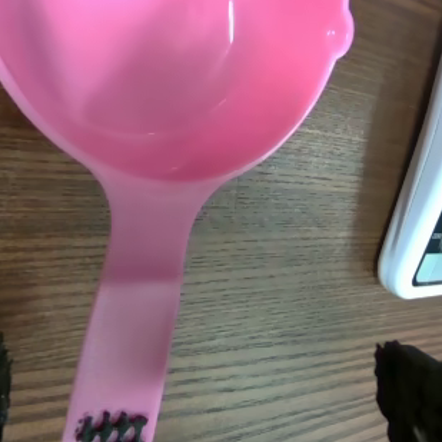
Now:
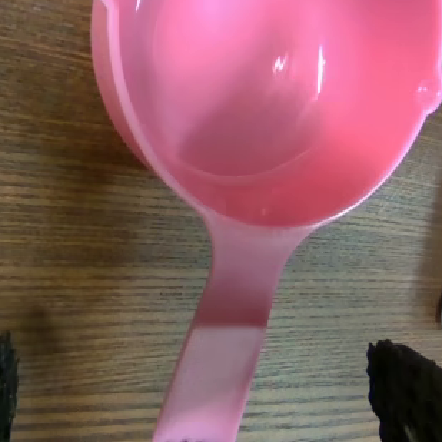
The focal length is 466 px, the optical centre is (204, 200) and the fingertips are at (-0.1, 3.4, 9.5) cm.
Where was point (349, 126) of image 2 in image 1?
[262, 75]
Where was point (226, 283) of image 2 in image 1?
[130, 245]
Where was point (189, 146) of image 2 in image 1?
[91, 103]
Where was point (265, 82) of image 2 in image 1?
[173, 32]
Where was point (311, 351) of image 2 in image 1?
[248, 313]
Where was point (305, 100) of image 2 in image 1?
[217, 51]
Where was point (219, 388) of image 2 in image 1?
[134, 354]
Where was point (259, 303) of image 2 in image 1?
[169, 265]
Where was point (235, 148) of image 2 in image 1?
[145, 104]
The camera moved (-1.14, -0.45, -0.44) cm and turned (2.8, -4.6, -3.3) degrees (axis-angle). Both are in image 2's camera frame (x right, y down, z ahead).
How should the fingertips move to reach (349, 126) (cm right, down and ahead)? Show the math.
Same point in image 1: (262, 75)
Lens distortion: small
Corrected for the turn = (262, 75) rotated by (-2.8, 4.6, 3.3) degrees = (306, 102)
Shift in x = 306 - 349 = -43 px
Pixels from centre = 306 - 204 = 102 px
Depth = (focal length · move right - pixels from centre · move ahead) / shift = (466 · (-1.14) - 102 · (-0.44)) / (-43) = (-531.24 - (-44.88)) / (-43) = -486.36 / (-43) = 11.3 cm
Right of the camera = (x - centre x) · depth / focal length = (349 - 204) · 11.3 / 466 = 3.5 cm
Down from the camera = (y - centre y) · depth / focal length = (126 - 200) · 11.3 / 466 = -1.8 cm
From the fingertips = (right, down, depth) - fingertips = (3.5, -1.8, 11.3) - (-0.1, 3.4, 9.5) = (3.6, -5.2, 1.8) cm
Between the fingers? no
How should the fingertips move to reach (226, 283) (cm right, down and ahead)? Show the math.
Same point in image 1: (130, 245)
Lens distortion: small
Corrected for the turn = (130, 245) rotated by (-2.8, 4.6, 3.3) degrees = (165, 264)
Shift in x = 165 - 226 = -61 px
Pixels from centre = 165 - 204 = -39 px
Depth = (focal length · move right - pixels from centre · move ahead) / shift = (466 · (-1.14) - (-39) · (-0.44)) / (-61) = (-531.24 - 17.16) / (-61) = -548.4 / (-61) = 9.0 cm
Right of the camera = (x - centre x) · depth / focal length = (226 - 204) · 9.0 / 466 = 0.4 cm
Down from the camera = (y - centre y) · depth / focal length = (283 - 200) · 9.0 / 466 = 1.6 cm
From the fingertips = (right, down, depth) - fingertips = (0.4, 1.6, 9.0) - (-0.1, 3.4, 9.5) = (0.5, -1.8, -0.5) cm
Between the fingers? no
